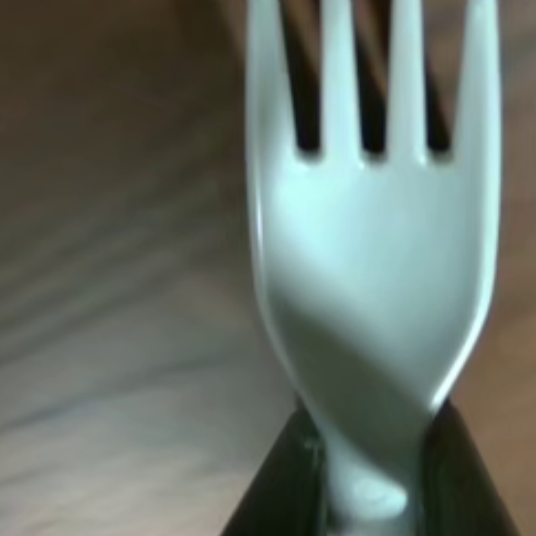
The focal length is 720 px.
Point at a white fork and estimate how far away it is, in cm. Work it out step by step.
Location: (373, 228)
Endpoints: (252, 254), (495, 254)
Size in the image = 495 - 252 = 243 px
True size: about 2.6 cm
Distance = focal length * true size / size in the image = 720 * 2.6 / 243 = 7.7 cm
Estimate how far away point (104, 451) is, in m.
0.098
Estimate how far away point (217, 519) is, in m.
0.106
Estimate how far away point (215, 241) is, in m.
0.079
